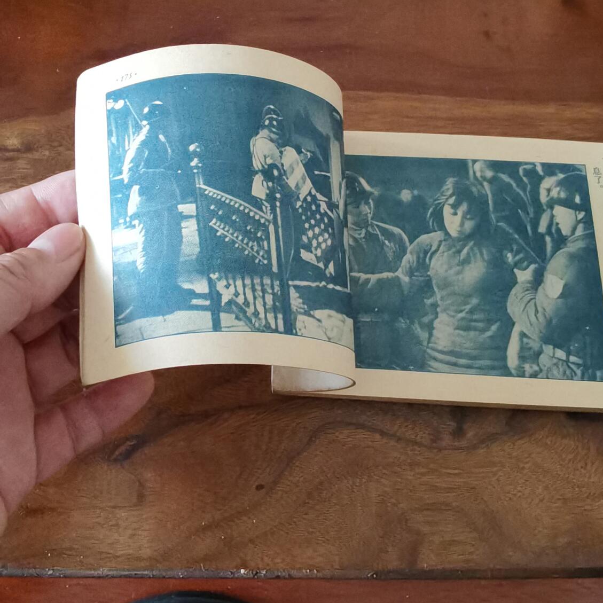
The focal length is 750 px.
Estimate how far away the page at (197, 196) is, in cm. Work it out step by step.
Edge pixels: (214, 46), (214, 363)
Actual size ≈ 9.0 cm
Apparent size = 363 − 46 = 317 px
Distance = focal length × actual size ÷ apparent size = 750 × 9.0 ÷ 317 = 21.3 cm
